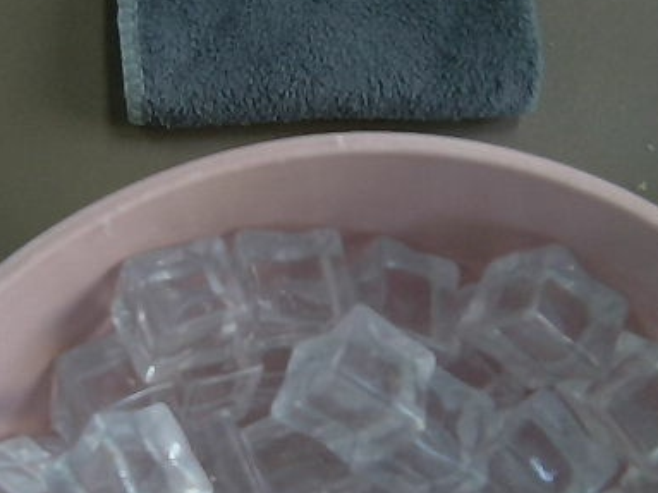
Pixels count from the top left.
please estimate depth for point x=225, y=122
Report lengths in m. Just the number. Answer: 0.232
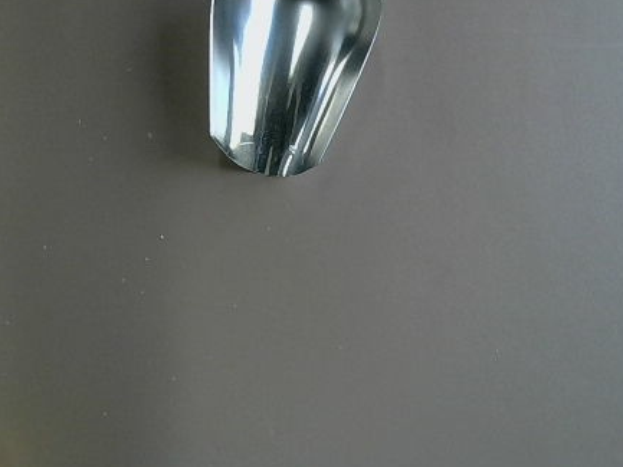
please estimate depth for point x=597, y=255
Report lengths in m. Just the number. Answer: 0.411
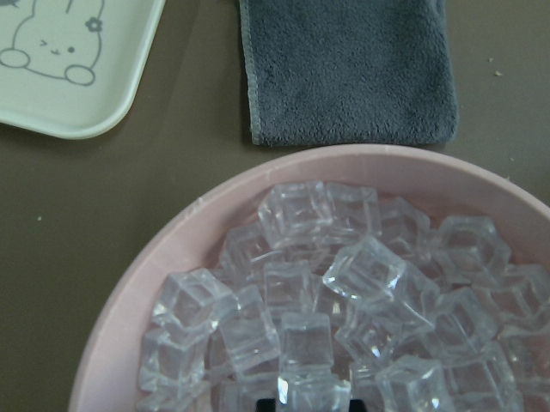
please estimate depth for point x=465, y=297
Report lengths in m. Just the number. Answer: 0.169
